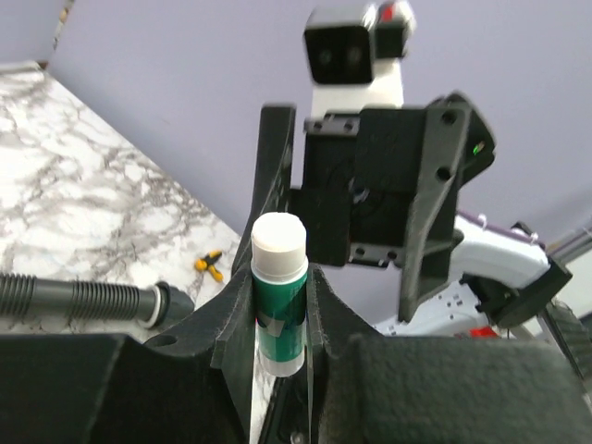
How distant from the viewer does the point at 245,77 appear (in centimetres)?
70.6

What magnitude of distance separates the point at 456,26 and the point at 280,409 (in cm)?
69.5

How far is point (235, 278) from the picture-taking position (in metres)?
0.12

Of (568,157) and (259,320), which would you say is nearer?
(259,320)

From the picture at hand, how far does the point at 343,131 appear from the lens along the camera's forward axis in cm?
23.0

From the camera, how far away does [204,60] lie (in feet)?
2.32

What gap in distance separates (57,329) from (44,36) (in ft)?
2.03

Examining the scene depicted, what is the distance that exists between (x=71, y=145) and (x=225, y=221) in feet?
1.11

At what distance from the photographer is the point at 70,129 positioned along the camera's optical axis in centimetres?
67.3

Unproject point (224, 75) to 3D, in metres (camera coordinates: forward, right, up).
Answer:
(0.712, -0.148, 0.298)

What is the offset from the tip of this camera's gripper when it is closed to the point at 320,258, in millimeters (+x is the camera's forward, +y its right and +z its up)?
(85, 21, -2)

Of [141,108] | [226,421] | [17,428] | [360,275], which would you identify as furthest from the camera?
[360,275]

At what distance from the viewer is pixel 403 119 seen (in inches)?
8.21

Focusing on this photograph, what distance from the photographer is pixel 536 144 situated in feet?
2.18

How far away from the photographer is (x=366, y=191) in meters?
0.23

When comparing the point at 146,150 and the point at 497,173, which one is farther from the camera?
the point at 146,150

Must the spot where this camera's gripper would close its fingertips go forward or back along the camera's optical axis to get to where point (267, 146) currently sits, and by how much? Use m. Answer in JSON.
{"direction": "forward", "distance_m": 0.070}

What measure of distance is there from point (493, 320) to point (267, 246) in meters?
0.48

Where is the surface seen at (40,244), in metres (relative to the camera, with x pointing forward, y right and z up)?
(0.488, -0.352, -0.025)

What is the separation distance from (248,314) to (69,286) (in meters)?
0.40

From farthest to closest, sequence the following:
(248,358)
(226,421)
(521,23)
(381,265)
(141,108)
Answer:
(141,108) > (521,23) > (381,265) > (248,358) > (226,421)

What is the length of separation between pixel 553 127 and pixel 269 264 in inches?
28.98

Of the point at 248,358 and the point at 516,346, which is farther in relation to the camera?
the point at 248,358

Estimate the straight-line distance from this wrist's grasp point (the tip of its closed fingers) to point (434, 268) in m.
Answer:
0.10

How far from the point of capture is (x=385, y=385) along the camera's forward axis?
34 millimetres

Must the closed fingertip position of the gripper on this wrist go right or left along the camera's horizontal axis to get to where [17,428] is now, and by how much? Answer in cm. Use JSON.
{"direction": "left", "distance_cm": 1.6}

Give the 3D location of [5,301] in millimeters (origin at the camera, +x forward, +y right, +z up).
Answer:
(374, -307, -78)
